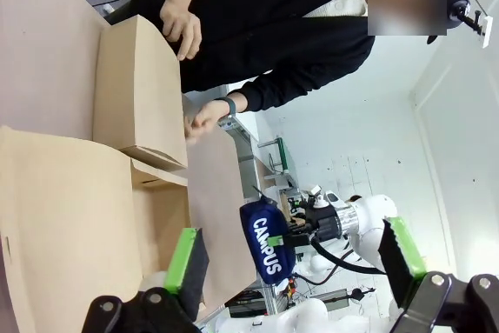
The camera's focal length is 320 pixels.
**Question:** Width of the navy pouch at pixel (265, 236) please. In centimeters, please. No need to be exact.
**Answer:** 9 centimeters

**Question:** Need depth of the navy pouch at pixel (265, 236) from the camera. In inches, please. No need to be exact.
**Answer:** 29 inches

